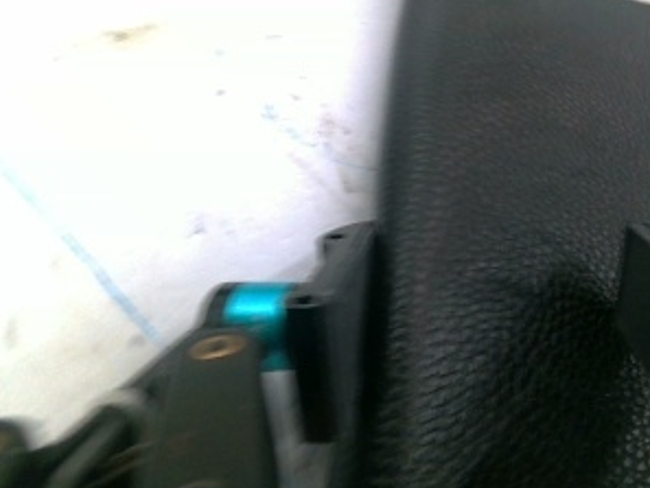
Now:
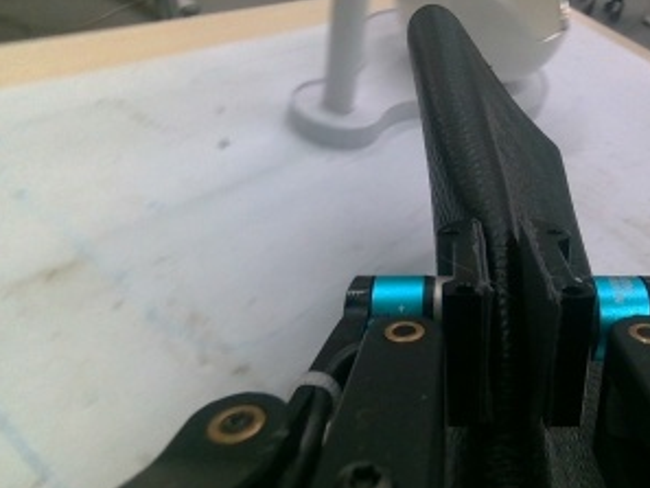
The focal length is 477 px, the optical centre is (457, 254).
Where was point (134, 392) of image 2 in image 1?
[262, 221]
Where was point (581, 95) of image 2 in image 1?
out of view
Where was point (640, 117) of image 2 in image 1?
out of view
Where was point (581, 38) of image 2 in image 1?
out of view
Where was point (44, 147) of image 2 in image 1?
out of view
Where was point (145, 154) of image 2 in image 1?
out of view
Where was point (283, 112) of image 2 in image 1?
out of view
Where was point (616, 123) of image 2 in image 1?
out of view
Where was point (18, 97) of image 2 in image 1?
out of view
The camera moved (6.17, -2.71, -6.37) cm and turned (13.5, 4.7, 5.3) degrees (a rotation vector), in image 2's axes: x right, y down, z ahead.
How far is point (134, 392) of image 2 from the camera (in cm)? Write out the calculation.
Match in image 1: (262, 221)
Lens distortion: small
Corrected for the turn = (262, 221) rotated by (-13.5, -4.7, -5.3) degrees = (214, 356)
Disparity in x = 214 - 134 = 80 px
Pixels from centre = 214 - 457 = -243 px
Depth = (focal length × move right - pixels from centre × move ahead) / disparity = (477 × 6.17 - (-243) × (-6.37)) / 80 = (2943.09 - 1547.91) / 80 = 1395.18 / 80 = 17.4 cm
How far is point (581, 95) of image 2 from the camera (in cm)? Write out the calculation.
Match in image 1: out of view, so can't triangulate
Depth ≈ 46.2 cm
